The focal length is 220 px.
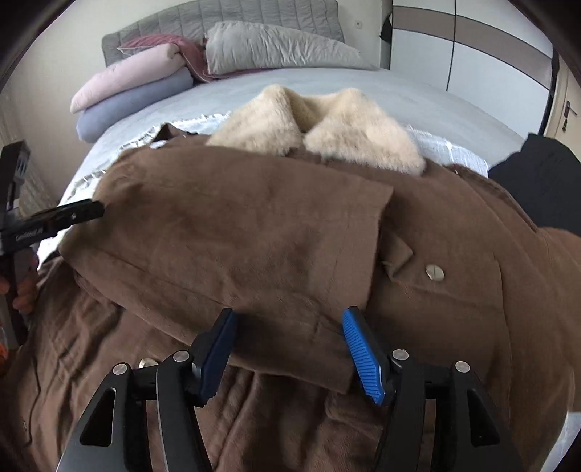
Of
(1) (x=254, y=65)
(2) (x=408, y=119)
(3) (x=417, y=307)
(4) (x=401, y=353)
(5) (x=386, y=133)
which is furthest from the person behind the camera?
(1) (x=254, y=65)

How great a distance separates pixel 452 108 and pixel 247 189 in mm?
848

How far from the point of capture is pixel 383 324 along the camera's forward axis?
0.11 m

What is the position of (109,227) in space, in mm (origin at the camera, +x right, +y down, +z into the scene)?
(-167, -23, 157)

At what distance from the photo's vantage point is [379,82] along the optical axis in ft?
2.09

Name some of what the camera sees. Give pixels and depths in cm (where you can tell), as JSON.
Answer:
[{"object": "collar", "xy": [316, 127], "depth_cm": 22.4}, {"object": "black garment", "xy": [545, 182]}]

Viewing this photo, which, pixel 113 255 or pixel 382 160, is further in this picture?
pixel 382 160

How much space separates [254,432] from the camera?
82 mm

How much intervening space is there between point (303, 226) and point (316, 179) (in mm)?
49

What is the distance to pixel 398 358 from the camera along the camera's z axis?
0.07 m

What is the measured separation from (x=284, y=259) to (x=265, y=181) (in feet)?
0.24

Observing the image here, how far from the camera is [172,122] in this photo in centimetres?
42.3

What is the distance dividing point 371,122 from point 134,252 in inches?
10.90

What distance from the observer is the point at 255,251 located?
0.440 ft

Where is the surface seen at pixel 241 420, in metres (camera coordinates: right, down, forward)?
(-0.024, 0.083, 0.085)

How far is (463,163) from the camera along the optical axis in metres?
0.26

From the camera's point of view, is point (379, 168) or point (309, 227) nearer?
point (309, 227)

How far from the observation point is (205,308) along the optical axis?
0.12 meters
